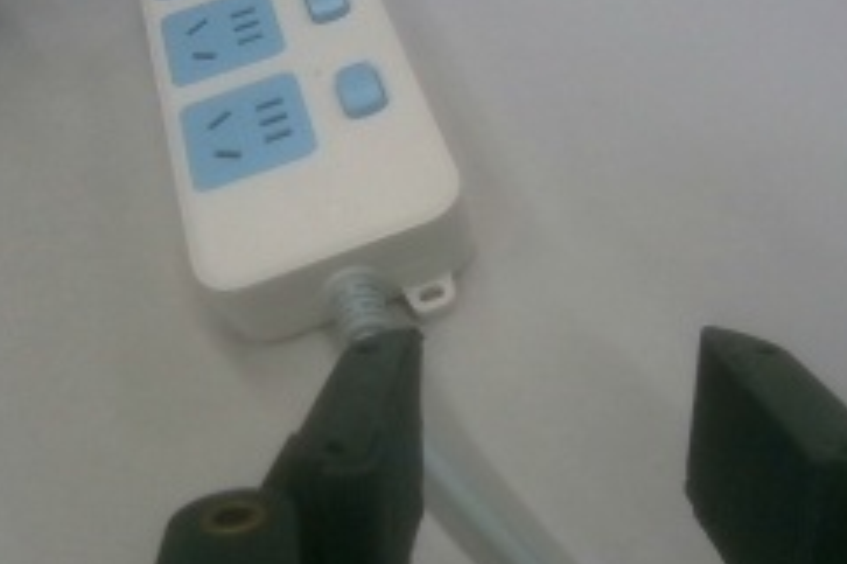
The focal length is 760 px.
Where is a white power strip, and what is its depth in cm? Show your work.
Position in the image: (316, 169)
Edge pixels: (171, 140), (422, 91)
Span in pixels = √((422 − 171)² + (140 − 91)²) = 256 px
Physical span ≈ 7.0 cm
Depth = focal length × physical span ÷ span in pixels = 760 × 7.0 ÷ 256 = 20.8 cm
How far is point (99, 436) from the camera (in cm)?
20.0
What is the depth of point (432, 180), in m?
0.192
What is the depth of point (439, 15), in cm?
26.3
